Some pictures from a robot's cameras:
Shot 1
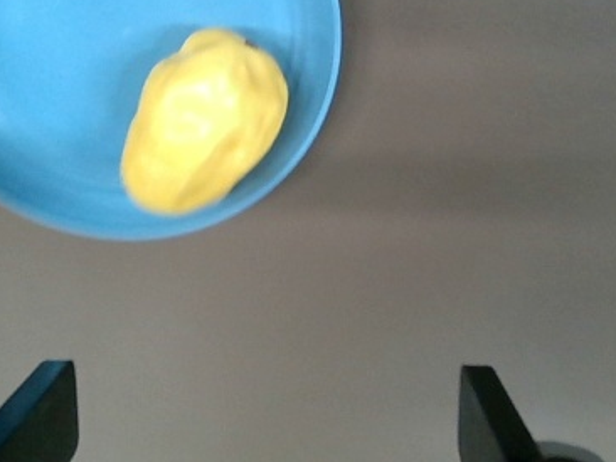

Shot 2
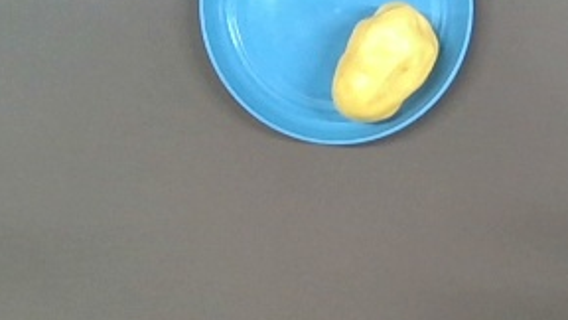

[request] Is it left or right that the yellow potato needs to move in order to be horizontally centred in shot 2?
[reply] left
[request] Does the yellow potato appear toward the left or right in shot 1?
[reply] left
